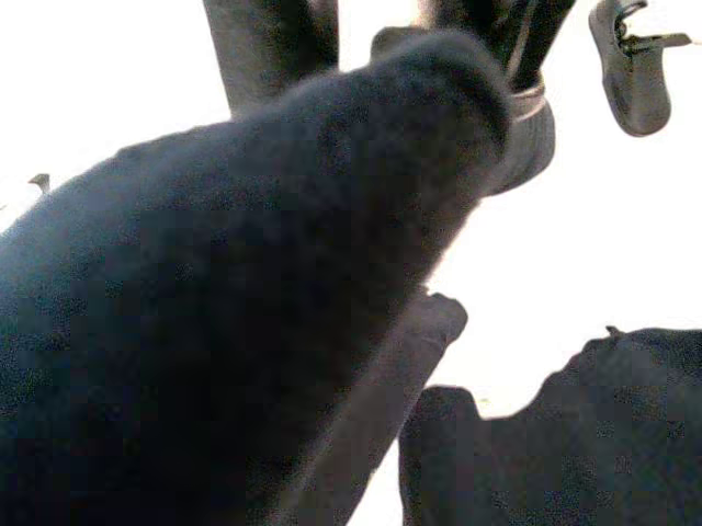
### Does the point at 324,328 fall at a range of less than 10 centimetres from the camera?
Yes

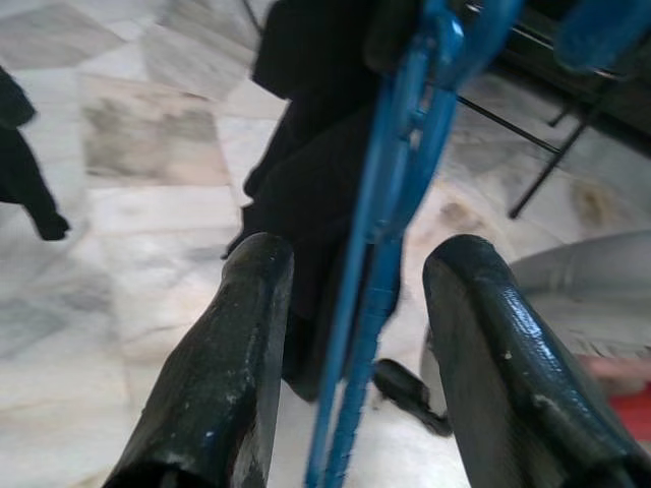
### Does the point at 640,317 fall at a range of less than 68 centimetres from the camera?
Yes

